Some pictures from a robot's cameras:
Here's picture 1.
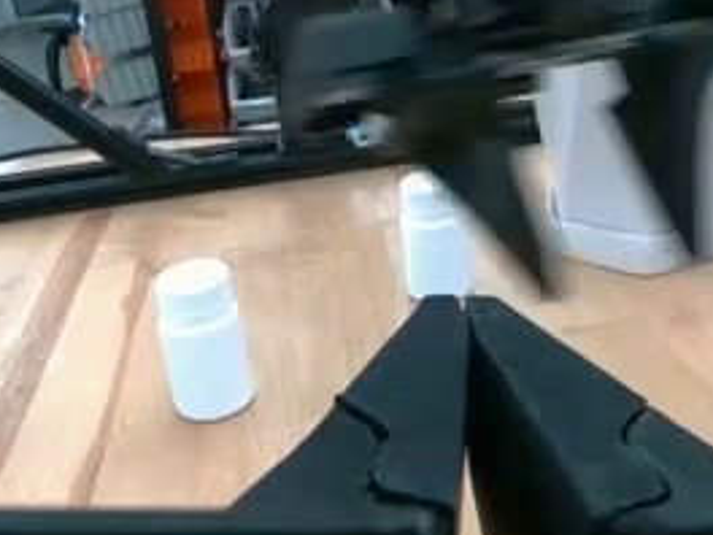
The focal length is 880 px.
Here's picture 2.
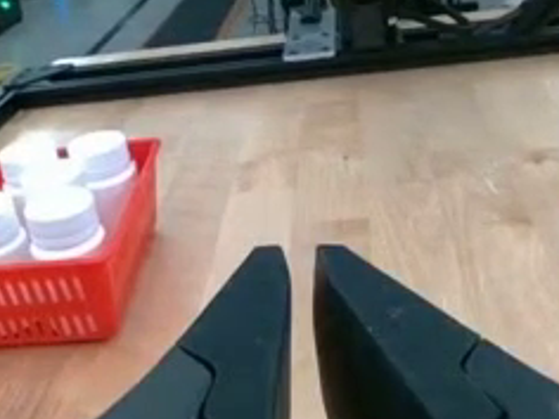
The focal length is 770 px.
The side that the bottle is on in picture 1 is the left.
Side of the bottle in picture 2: left.
